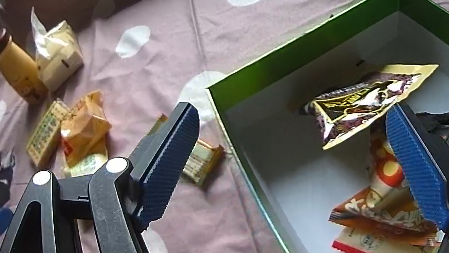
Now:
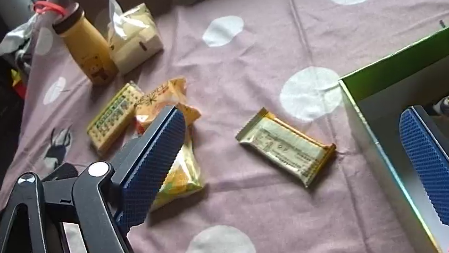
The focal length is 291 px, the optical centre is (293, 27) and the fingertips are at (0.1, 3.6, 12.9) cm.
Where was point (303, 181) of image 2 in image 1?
[195, 182]
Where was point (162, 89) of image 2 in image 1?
[81, 104]
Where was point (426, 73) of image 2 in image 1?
[305, 72]
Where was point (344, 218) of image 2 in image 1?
[234, 214]
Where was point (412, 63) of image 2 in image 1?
[287, 62]
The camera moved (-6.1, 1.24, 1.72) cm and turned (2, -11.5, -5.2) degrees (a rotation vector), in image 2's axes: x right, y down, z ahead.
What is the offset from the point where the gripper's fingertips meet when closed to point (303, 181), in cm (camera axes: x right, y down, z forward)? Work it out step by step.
Same point in image 1: (195, 182)
Lens distortion: too large to triangulate
Depth by eye: about 21.4 cm
Right of the camera: about 0.8 cm
Down from the camera: about 12.6 cm
Offset = (right, down, depth) - fingertips = (0.8, 12.6, 21.4) - (0.1, 3.6, 12.9) = (0.7, 9.0, 8.5) cm
Between the fingers? no
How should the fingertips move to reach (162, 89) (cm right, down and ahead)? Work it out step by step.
Same point in image 1: (81, 104)
Lens distortion: too large to triangulate
Depth by eye: about 32.5 cm
Right of the camera: about -16.0 cm
Down from the camera: about 7.6 cm
Offset = (right, down, depth) - fingertips = (-16.0, 7.6, 32.5) - (0.1, 3.6, 12.9) = (-16.1, 4.0, 19.6) cm
Between the fingers? no
